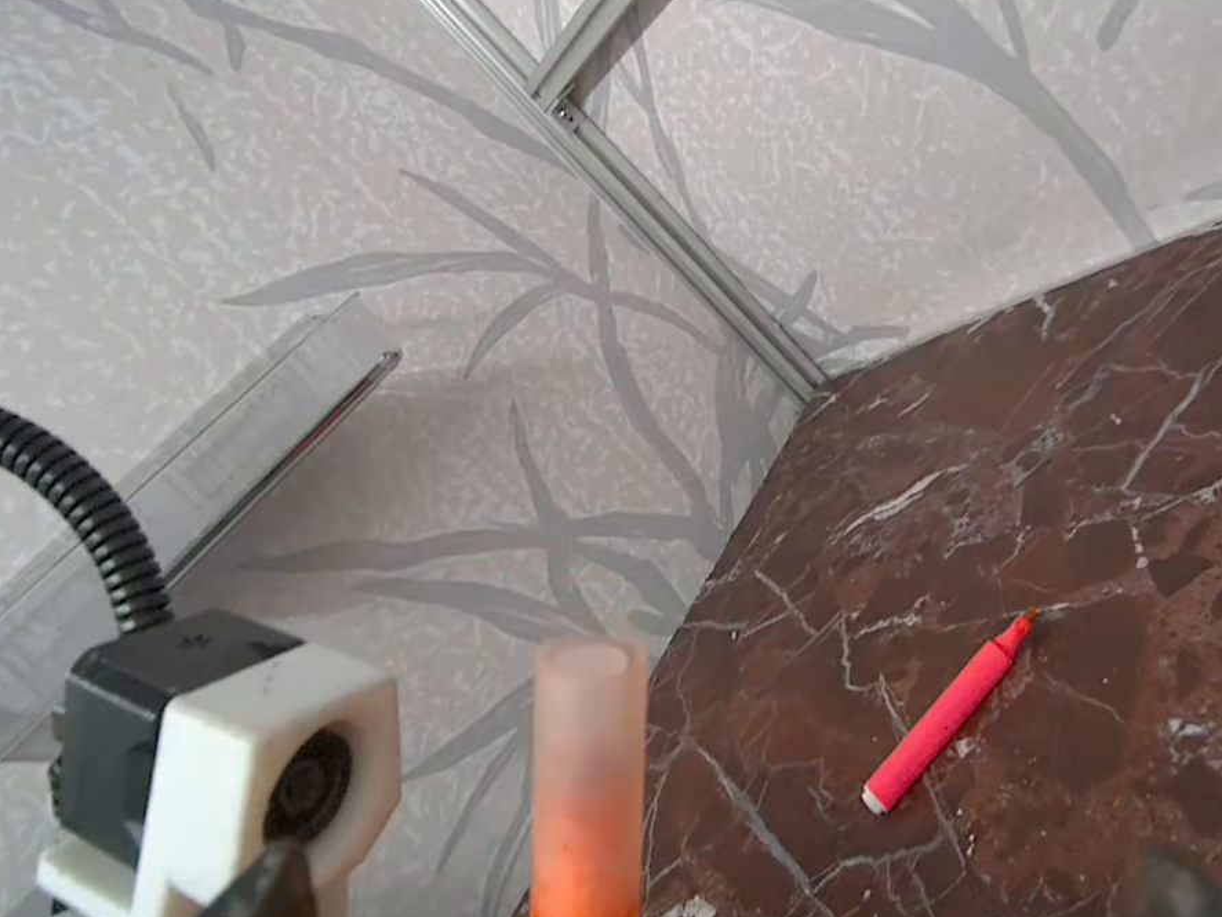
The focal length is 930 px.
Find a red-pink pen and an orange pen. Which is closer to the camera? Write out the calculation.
Red-pink pen: at (953, 706), depth ≈ 46.5 cm
Orange pen: at (586, 902), depth ≈ 12.3 cm
Depths: 12.3 < 46.5
Answer: orange pen
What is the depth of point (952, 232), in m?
0.79
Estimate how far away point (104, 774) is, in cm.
14.6
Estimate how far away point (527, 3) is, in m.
0.86
